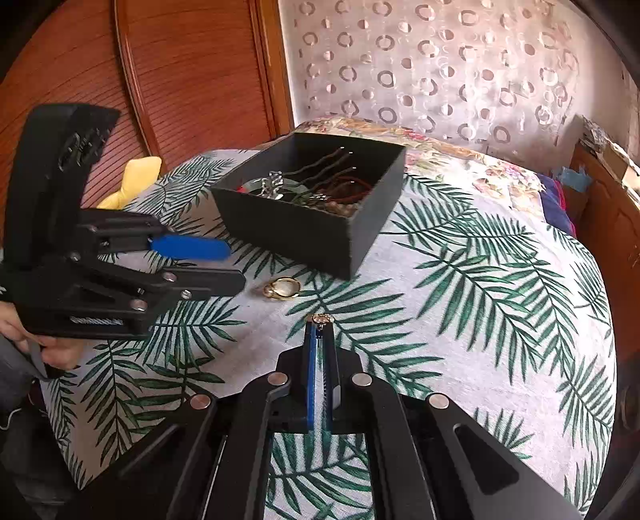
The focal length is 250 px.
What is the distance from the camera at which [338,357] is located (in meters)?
0.092

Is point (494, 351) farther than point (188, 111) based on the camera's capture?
No

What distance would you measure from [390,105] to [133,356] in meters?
2.117

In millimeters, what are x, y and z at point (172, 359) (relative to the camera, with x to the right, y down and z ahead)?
(-104, 64, 144)

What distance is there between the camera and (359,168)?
0.230 meters

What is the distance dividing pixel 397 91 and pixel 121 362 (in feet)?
6.932

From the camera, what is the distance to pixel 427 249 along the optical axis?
0.188m

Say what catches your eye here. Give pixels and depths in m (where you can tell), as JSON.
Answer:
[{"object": "small gold earring", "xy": [322, 318]}, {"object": "gold ring", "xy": [282, 289]}, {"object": "yellow cloth", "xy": [132, 180], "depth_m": 0.479}, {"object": "leaf-print cloth", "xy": [460, 320], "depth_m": 0.143}, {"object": "black open box", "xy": [312, 236], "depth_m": 0.159}]

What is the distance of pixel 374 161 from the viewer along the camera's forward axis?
218 millimetres

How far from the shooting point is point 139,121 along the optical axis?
58.3cm

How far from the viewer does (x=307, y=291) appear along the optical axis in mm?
174

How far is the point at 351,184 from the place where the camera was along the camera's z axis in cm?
23.5

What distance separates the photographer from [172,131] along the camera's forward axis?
0.727 m

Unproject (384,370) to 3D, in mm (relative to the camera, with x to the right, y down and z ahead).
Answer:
(38, 58, 130)

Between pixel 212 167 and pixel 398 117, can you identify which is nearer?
pixel 212 167

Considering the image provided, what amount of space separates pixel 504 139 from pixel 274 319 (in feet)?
6.787

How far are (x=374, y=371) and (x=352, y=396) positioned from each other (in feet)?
0.203

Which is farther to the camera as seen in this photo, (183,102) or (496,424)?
(183,102)
